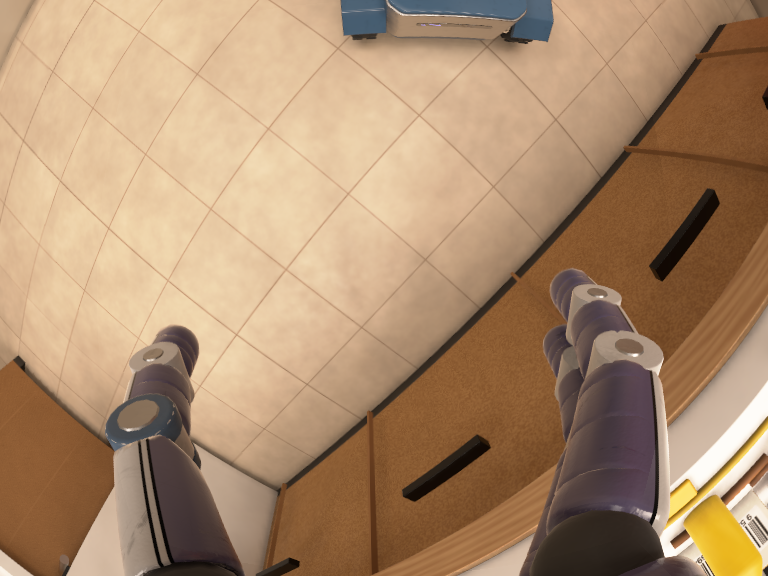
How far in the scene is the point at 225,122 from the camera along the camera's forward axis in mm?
914

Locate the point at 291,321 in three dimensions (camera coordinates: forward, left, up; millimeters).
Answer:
(1148, 297, -108)

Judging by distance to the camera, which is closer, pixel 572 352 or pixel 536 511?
pixel 572 352

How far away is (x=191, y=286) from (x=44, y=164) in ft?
2.623

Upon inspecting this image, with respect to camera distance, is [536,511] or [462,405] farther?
[462,405]

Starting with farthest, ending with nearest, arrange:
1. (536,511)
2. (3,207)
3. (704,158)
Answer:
(3,207) > (704,158) > (536,511)

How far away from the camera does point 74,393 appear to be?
1245mm

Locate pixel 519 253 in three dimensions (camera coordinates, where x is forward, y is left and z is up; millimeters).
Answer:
(1098, -428, 109)

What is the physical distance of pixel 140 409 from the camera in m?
0.073

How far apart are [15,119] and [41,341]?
3.210ft

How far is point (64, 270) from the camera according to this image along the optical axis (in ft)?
3.399

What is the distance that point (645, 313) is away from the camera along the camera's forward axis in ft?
1.978

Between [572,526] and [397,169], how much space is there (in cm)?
102.4

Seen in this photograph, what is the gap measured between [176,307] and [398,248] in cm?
77.5

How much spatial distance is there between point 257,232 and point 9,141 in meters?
1.220

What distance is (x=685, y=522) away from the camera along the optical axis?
280 mm

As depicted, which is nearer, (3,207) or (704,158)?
(704,158)

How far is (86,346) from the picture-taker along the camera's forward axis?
1.156m

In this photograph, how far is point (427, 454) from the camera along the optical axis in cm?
88.4

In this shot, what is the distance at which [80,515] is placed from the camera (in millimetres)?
938

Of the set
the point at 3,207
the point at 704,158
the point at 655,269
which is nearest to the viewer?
the point at 655,269

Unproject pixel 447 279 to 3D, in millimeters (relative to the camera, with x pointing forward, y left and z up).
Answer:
(1119, -196, 26)

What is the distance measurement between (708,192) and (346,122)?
34.72 inches
